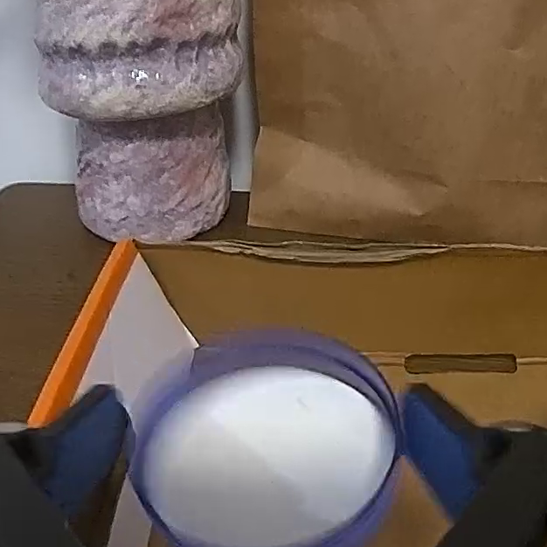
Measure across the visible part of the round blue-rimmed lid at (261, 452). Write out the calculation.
Actual span ≈ 5.9 cm
Edge pixels: (134, 452), (401, 452)
Span in the image = 401 − 134 = 267 px
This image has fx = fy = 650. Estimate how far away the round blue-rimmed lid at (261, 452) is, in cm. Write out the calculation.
Distance from the camera = focal length × actual span ÷ span in the image = 650 × 5.9 ÷ 267 = 14.4 cm
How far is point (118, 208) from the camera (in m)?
0.41
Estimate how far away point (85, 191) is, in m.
0.42
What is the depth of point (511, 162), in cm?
37.7
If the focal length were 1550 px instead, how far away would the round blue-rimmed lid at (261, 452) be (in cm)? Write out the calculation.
Distance from the camera = focal length × actual span ÷ span in the image = 1550 × 5.9 ÷ 267 = 34.3 cm
